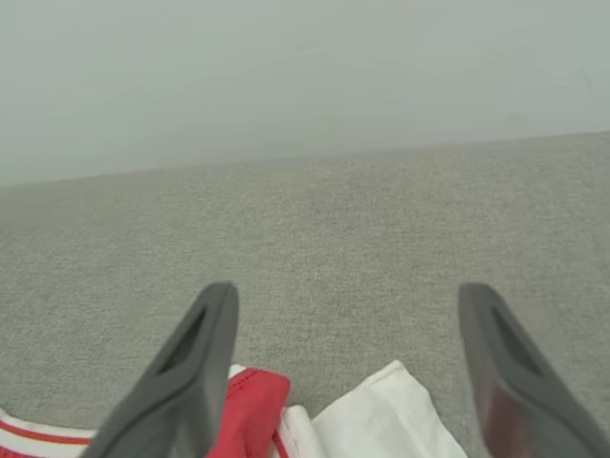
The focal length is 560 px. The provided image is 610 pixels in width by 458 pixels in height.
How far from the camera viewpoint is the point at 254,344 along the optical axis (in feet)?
0.929

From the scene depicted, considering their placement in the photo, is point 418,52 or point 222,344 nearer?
point 222,344

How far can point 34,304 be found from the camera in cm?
35.0

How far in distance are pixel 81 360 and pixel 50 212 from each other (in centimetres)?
20.1

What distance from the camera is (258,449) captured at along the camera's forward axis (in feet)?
0.691

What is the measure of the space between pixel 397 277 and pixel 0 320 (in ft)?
0.789

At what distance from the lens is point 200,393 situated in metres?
0.082

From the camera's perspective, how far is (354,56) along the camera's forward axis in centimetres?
59.4

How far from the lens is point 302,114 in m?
0.640

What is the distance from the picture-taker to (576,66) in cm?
55.9

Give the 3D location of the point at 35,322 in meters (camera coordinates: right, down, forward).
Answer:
(-0.159, 0.056, 0.334)

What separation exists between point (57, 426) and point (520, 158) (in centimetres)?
34.3

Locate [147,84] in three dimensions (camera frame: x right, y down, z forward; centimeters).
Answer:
(-17.8, -16.3, 65.4)

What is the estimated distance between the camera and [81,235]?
415 mm

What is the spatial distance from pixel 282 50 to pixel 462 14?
0.613ft

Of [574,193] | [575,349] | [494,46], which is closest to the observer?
[575,349]

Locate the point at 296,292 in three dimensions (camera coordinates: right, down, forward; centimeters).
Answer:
(-0.5, 3.5, 31.1)

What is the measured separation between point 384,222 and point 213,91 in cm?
36.1

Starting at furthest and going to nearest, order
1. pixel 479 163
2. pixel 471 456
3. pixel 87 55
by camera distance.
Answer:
1. pixel 87 55
2. pixel 479 163
3. pixel 471 456

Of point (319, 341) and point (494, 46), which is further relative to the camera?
point (494, 46)

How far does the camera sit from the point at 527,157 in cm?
40.4

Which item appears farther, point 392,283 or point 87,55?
point 87,55

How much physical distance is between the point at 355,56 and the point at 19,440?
0.474 meters
